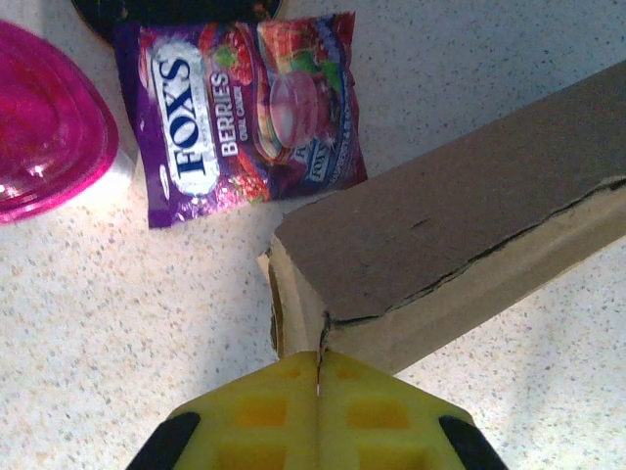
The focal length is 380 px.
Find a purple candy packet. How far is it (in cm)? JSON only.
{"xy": [249, 103], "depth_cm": 24.5}
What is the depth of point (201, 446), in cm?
5.5
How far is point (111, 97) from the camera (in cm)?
27.2
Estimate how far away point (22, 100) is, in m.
0.164
